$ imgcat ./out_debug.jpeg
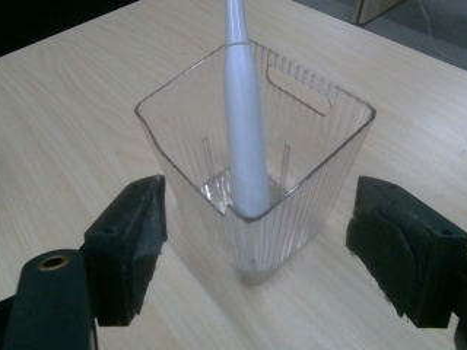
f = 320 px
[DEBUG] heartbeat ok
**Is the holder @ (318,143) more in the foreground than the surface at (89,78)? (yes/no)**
yes

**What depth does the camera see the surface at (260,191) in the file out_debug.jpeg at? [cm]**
~20.7 cm

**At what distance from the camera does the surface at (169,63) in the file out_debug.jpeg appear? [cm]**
~40.6 cm

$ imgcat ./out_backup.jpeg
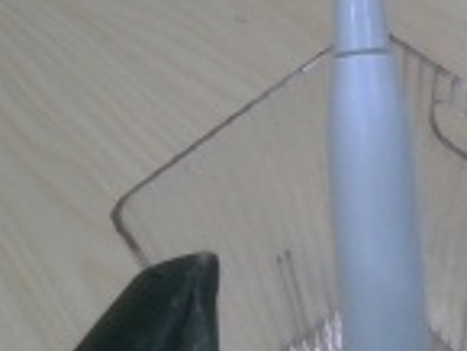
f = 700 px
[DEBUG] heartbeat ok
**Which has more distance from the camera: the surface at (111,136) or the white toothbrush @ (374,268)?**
the surface at (111,136)

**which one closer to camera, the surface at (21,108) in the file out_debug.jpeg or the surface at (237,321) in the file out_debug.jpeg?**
the surface at (237,321) in the file out_debug.jpeg

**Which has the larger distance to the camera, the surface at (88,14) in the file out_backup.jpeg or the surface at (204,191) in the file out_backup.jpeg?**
the surface at (88,14) in the file out_backup.jpeg

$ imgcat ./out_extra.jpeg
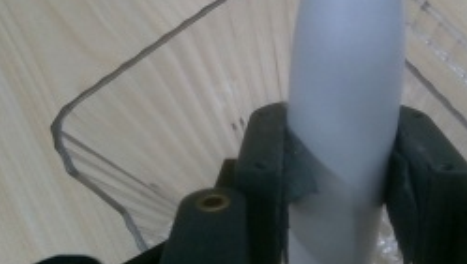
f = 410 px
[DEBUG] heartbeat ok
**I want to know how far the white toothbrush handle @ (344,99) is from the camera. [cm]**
~7.9 cm

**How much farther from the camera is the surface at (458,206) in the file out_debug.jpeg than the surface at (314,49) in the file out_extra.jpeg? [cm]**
18.2 cm

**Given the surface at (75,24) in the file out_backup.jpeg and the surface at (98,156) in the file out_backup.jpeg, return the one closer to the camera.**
the surface at (98,156) in the file out_backup.jpeg

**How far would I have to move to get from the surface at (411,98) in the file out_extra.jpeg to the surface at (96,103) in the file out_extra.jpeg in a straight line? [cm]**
~16.9 cm

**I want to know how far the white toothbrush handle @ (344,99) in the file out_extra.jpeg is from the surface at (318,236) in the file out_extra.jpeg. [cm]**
~3.5 cm

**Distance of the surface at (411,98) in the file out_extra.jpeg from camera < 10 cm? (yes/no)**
no

